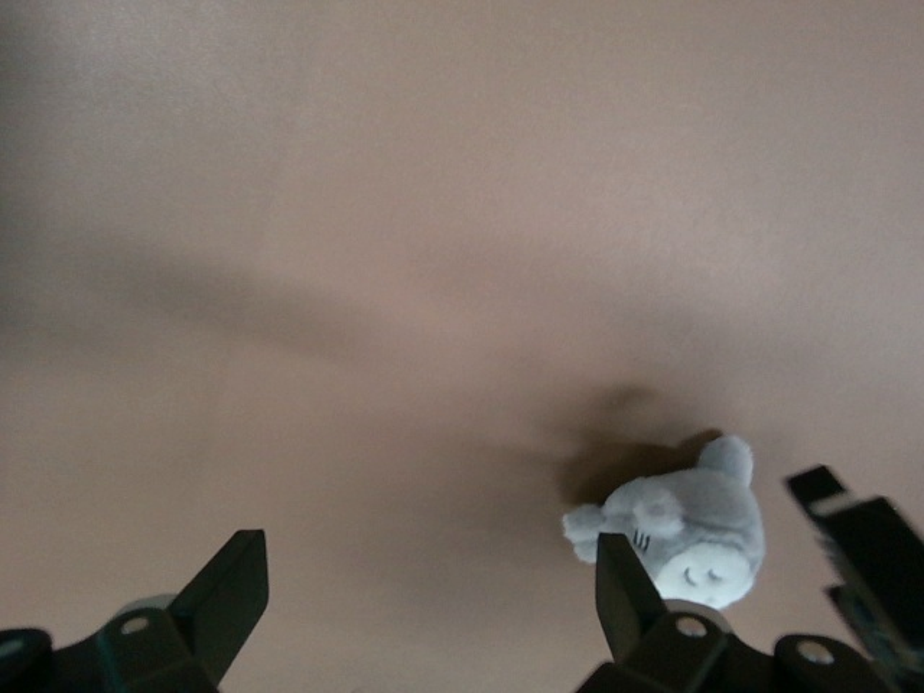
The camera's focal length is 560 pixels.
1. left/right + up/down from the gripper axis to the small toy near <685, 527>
right: 13 centimeters / down: 4 centimeters
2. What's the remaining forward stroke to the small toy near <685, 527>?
13 centimeters
